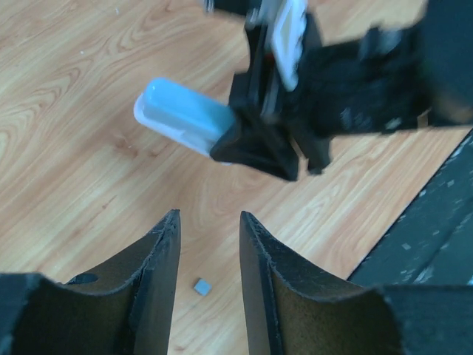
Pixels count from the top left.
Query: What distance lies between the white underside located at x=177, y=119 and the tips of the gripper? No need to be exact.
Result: 12 centimetres
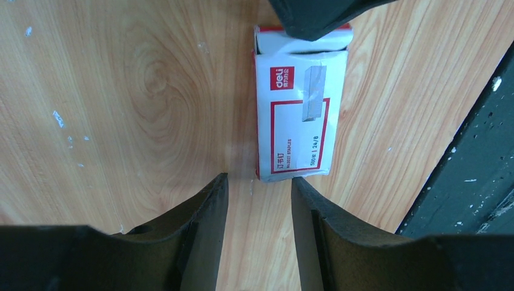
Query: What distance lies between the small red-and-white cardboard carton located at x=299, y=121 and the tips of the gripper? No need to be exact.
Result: 4 centimetres
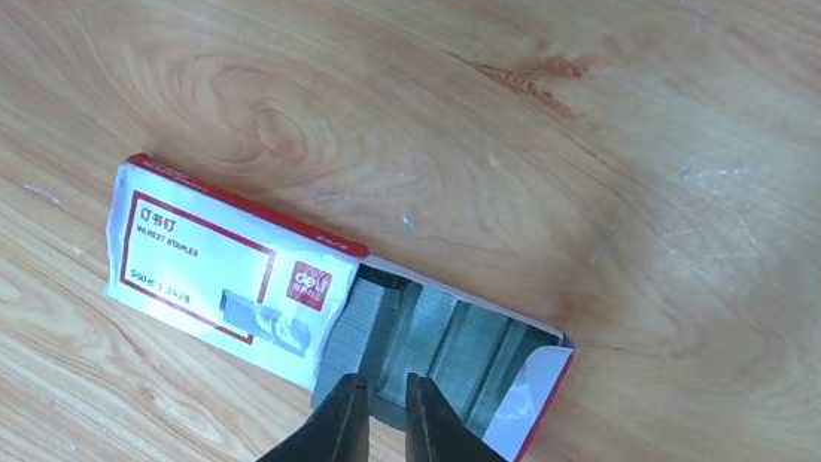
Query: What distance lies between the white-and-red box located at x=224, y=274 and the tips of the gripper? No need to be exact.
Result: 5 centimetres
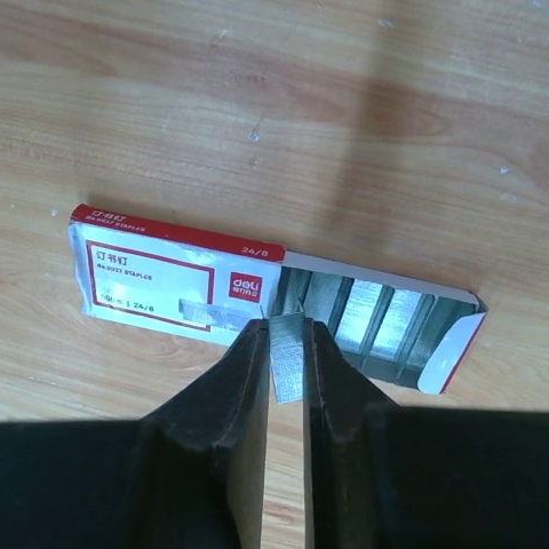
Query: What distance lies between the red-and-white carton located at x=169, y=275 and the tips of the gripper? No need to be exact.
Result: 4 centimetres
